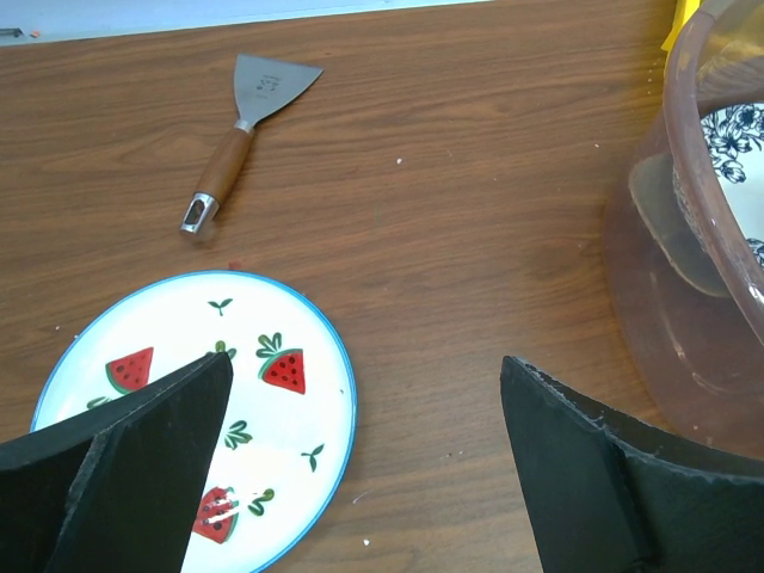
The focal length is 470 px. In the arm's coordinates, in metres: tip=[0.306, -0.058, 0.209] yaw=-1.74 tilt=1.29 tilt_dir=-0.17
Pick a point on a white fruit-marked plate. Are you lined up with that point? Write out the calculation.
White fruit-marked plate: pixel (284, 442)
Going straight down, the gripper lands at: (372, 446)
Error right in the image ≈ -0.057 m
Error up in the image ≈ -0.001 m
Image right, in the arm's axes = (cos(yaw), sin(yaw)) = (cos(-1.74), sin(-1.74)) = (-0.168, -0.986)
Image up, in the arm's axes = (-sin(yaw), cos(yaw)) = (0.986, -0.168)
Move = error right × image right + error up × image up = -0.057 × (-0.168, -0.986) + (-0.001) × (0.986, -0.168) = (0.009, 0.056) m
Goal = tip + move = (0.306, -0.058) + (0.009, 0.056) = (0.315, -0.002) m
Length of the move = √(0.009² + 0.056²) = 0.057 m
Lined up (within 0.02 m)? 0.057 ≥ 0.02, so no
